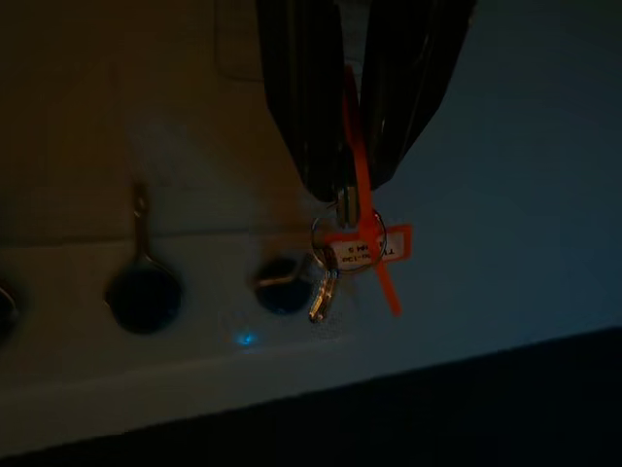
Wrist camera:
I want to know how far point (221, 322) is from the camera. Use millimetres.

approximately 136 millimetres

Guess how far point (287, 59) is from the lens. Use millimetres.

approximately 71 millimetres

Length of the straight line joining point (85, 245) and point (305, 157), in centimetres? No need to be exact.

approximately 8 centimetres

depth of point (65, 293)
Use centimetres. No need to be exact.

approximately 12 centimetres

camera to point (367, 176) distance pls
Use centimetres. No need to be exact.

approximately 9 centimetres

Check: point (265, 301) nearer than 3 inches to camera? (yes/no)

no

